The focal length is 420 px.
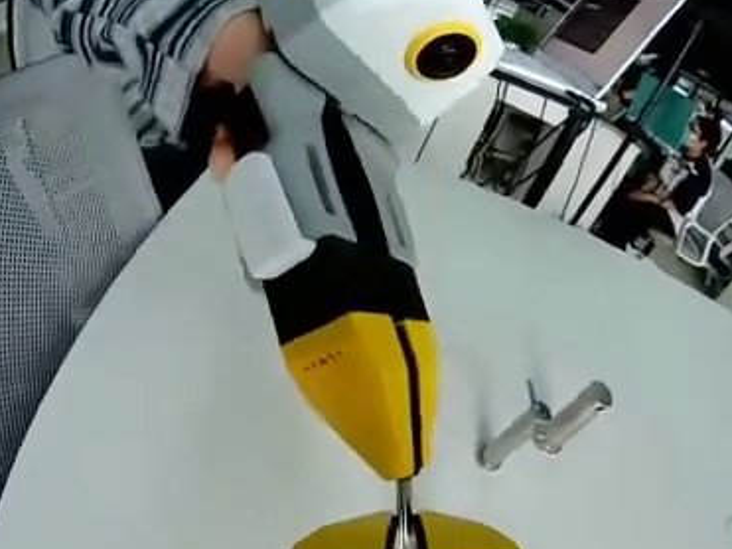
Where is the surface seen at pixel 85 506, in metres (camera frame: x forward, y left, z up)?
(0.154, 0.148, -0.113)

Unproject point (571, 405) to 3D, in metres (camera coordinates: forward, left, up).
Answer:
(0.242, -0.136, -0.084)

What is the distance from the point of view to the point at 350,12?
0.357 feet

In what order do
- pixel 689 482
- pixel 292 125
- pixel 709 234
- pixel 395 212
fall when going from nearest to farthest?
pixel 292 125 → pixel 395 212 → pixel 689 482 → pixel 709 234

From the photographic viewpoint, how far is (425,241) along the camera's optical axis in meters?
0.410

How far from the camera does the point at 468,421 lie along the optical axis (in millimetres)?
263

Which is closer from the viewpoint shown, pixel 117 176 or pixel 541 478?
pixel 541 478

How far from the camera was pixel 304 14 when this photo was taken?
0.109 meters

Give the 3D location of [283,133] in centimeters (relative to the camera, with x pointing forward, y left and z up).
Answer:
(11.3, 2.4, 4.1)

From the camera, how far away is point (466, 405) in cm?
27.3

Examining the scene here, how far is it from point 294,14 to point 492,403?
26.8 centimetres

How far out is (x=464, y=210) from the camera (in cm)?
48.8

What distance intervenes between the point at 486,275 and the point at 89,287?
35.2 cm

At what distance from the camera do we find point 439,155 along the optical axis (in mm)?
2045

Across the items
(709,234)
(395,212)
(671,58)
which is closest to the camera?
(395,212)

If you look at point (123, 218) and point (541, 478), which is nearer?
point (541, 478)

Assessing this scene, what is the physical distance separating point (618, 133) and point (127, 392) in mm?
2175

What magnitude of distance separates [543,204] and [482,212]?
5.487ft

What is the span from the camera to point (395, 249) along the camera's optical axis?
5.85 inches

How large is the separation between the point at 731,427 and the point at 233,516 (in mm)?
553

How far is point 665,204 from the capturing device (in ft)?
6.215

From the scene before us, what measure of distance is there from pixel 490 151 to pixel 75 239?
8.562 ft

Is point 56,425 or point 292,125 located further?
point 56,425
